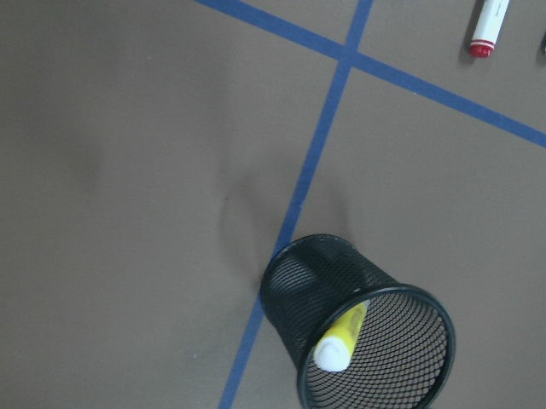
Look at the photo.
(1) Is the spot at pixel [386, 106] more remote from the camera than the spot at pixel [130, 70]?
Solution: yes
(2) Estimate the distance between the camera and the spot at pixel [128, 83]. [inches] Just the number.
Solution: 9.0
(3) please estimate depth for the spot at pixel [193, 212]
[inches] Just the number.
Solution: 10.2
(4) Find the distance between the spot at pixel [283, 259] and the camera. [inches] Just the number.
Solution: 10.8
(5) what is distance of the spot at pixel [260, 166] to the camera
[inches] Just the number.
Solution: 10.3
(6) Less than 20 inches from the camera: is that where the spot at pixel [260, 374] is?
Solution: yes
